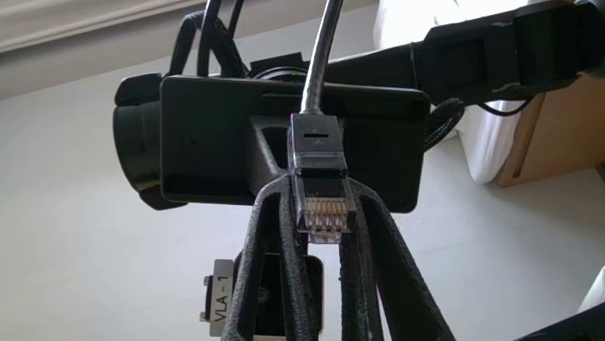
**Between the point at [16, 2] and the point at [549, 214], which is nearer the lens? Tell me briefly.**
The point at [549, 214].

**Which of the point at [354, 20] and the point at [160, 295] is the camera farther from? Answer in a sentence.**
The point at [354, 20] is more distant.

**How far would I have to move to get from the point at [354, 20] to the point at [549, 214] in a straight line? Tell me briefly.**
roughly 1.27 m

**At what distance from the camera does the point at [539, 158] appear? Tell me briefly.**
Approximately 1.68 m.

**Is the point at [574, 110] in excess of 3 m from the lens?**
nope

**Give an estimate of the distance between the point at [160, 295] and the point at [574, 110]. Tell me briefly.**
approx 1.40 m

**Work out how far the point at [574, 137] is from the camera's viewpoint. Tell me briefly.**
About 1.62 m from the camera.

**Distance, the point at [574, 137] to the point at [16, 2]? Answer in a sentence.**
It's about 2.25 m.

